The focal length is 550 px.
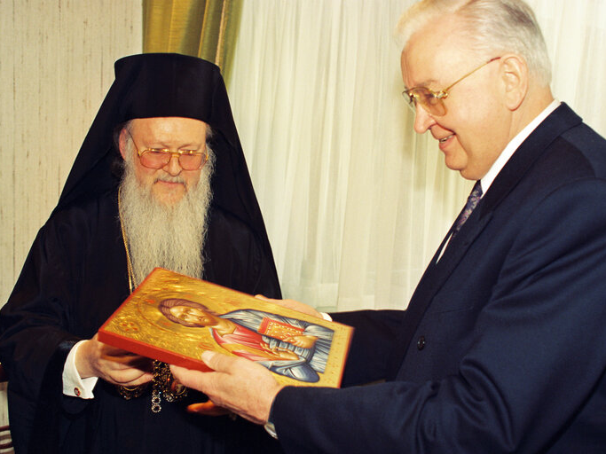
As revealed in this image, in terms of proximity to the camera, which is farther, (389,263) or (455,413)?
(389,263)

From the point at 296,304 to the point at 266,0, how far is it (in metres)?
2.09

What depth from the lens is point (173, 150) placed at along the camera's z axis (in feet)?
8.18

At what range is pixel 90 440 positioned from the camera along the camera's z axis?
2206 millimetres

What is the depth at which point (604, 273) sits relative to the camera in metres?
1.22

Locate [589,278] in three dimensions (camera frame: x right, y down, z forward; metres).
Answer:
(0.63, 0.11, 1.23)

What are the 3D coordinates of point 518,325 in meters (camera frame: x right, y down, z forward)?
(0.49, 0.22, 1.26)

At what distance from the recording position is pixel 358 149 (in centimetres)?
312

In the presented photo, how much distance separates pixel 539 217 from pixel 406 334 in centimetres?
61

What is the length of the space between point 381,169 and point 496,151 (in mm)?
1477

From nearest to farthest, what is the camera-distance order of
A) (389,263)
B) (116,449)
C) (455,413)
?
(455,413), (116,449), (389,263)

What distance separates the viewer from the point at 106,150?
2.46m

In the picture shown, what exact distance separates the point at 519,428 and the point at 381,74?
7.53 ft

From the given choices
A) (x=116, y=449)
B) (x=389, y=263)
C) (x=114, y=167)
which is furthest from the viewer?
(x=389, y=263)

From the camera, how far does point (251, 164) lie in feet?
11.6

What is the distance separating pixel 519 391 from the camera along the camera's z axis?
123cm

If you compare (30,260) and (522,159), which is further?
(30,260)

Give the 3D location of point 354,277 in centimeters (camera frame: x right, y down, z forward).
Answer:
(29, 29, 315)

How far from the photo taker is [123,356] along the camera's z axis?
1965 mm

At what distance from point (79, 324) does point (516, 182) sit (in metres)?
1.83

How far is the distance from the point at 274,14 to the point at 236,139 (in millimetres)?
1160

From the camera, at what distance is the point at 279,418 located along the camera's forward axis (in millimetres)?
1455
